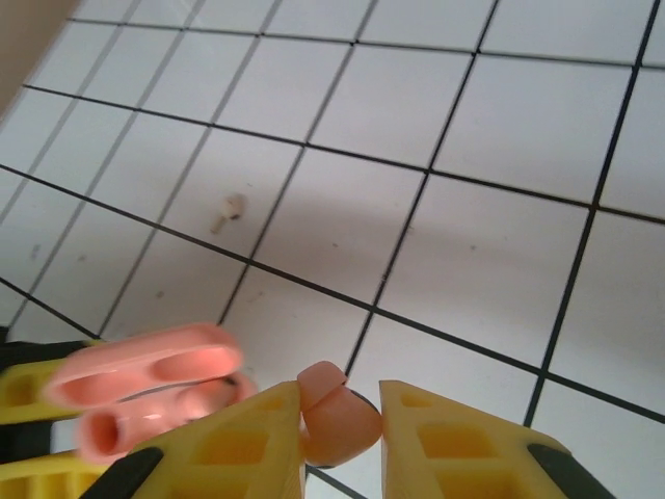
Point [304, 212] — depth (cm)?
30
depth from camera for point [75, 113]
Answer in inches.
17
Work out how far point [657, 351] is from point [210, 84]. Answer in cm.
39
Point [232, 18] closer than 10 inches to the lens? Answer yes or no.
no
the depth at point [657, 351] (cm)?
20
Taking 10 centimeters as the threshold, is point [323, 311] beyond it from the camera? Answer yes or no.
yes
